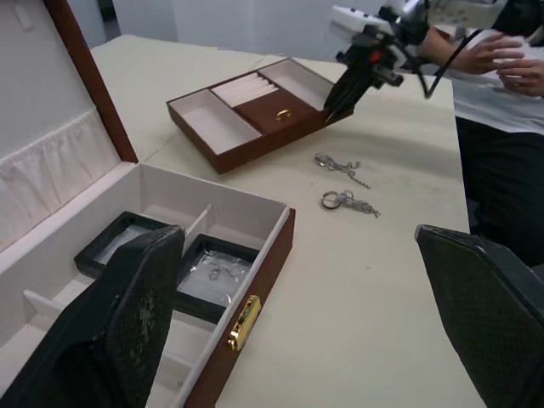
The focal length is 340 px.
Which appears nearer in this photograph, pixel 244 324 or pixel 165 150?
pixel 244 324

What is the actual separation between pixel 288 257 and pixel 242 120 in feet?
0.664

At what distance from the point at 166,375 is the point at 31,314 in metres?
0.121

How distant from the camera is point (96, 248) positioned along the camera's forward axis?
0.973 ft

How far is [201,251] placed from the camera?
0.305 meters

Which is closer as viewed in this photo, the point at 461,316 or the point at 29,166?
the point at 461,316

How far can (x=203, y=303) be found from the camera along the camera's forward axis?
25.8 cm

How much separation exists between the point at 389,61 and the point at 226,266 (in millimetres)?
287

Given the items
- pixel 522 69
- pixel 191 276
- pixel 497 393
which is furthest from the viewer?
pixel 522 69

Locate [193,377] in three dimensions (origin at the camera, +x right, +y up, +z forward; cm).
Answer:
(-4.3, -9.6, 18.1)

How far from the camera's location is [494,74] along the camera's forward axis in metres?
0.883

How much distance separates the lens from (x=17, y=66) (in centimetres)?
25.1

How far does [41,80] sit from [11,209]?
10.6 cm

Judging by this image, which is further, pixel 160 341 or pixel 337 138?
pixel 337 138

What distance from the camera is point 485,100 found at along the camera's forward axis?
90.9 cm

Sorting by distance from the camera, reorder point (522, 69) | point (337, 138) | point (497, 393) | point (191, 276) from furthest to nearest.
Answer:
point (522, 69)
point (337, 138)
point (191, 276)
point (497, 393)

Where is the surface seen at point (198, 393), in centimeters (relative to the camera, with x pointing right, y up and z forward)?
(-4.1, -10.5, 18.3)

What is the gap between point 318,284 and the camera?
0.970 feet

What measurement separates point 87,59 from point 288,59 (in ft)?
1.045

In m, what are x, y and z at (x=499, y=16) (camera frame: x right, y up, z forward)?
(0.232, 0.190, 0.342)

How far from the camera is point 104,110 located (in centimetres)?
31.5

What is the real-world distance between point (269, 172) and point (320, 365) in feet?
0.789

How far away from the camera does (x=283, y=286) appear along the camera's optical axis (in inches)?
11.55
